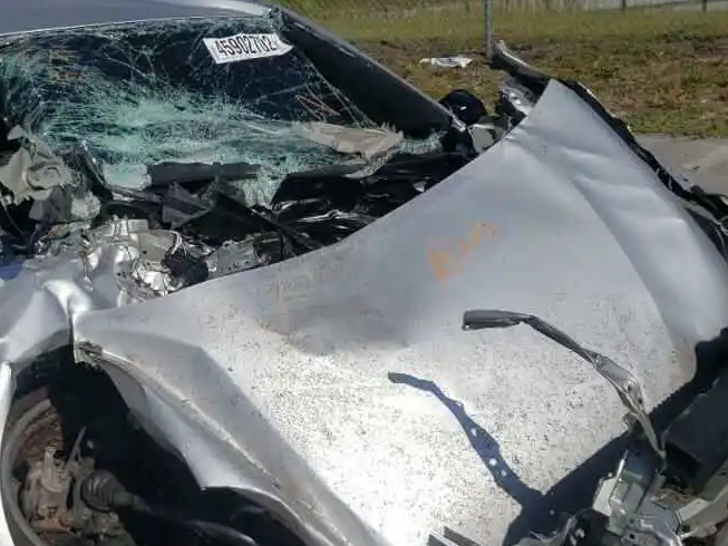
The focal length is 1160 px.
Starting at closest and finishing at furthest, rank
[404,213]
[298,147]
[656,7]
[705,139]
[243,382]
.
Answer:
1. [243,382]
2. [404,213]
3. [298,147]
4. [705,139]
5. [656,7]

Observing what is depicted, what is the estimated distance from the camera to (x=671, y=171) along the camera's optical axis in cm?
393

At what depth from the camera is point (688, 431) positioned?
8.57 ft

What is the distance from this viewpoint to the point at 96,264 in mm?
2973

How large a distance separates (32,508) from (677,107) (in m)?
7.19

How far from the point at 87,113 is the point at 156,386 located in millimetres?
1685

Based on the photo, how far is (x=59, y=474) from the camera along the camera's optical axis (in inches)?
117

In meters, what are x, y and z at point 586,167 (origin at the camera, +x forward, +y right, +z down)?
(3.61, 0.67, -0.32)

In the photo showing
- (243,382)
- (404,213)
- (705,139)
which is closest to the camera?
(243,382)

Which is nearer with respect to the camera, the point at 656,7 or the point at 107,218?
the point at 107,218

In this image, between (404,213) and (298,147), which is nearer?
(404,213)

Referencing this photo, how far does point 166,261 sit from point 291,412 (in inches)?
27.2

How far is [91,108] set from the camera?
161 inches

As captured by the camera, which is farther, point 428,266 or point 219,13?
point 219,13

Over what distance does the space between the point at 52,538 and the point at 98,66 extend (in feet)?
6.23

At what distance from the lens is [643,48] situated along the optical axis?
38.2ft

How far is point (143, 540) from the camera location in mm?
3043

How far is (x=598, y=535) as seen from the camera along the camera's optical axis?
248 cm

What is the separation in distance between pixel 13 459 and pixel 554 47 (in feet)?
32.9

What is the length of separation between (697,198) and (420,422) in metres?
1.49

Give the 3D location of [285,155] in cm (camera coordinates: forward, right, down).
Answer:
(416, -28, -42)

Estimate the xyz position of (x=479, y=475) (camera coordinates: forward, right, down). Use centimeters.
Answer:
(276, 27, 47)

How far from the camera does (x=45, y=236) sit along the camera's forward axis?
3.30 m
